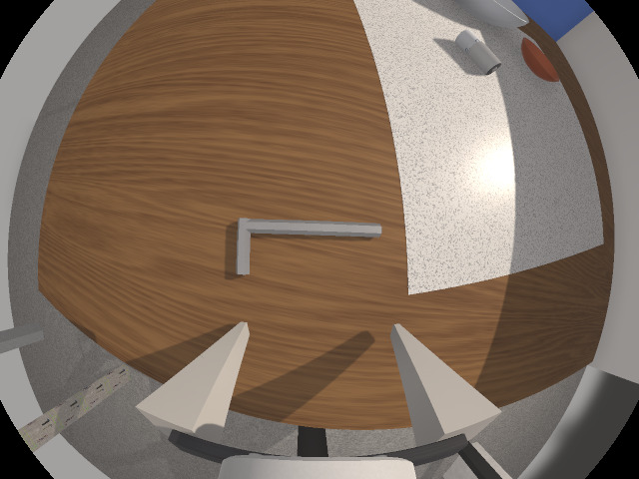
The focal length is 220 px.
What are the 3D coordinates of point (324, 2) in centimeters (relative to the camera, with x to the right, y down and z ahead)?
(0.6, -24.8, 13.7)

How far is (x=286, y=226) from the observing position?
120mm

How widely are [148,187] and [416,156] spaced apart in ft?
0.620

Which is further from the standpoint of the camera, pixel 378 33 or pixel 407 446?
pixel 407 446

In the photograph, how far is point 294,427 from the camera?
3.182 feet

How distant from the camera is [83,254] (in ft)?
0.383

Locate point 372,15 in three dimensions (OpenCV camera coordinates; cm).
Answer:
(5.4, -22.7, 13.9)

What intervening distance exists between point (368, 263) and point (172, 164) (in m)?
0.147

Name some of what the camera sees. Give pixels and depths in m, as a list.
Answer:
- battery (478, 52): 0.125 m
- hex key (295, 230): 0.120 m

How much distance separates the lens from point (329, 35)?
0.442ft

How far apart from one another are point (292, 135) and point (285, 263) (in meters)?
0.080

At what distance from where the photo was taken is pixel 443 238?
132 millimetres

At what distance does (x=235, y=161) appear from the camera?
0.417ft

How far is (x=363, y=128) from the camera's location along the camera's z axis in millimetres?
132

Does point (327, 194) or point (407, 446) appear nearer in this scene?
point (327, 194)

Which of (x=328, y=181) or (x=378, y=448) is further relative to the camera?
(x=378, y=448)

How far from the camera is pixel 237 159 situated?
0.417 feet

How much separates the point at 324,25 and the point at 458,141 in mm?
156
